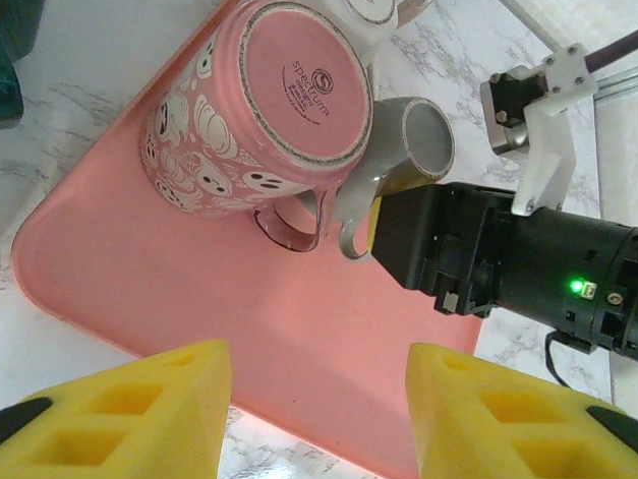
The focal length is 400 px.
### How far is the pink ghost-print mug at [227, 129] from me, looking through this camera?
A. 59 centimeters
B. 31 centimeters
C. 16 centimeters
C

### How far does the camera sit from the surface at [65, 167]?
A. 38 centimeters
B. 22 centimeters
B

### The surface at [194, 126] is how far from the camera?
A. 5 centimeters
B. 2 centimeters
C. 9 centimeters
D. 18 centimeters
D

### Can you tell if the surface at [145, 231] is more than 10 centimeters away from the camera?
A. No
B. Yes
B

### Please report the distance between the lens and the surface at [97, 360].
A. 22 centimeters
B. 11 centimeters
A

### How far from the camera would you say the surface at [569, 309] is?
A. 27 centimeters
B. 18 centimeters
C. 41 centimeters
B

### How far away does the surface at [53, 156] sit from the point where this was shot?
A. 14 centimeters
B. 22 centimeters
B

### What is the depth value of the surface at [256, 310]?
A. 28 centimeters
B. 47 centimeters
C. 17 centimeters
A

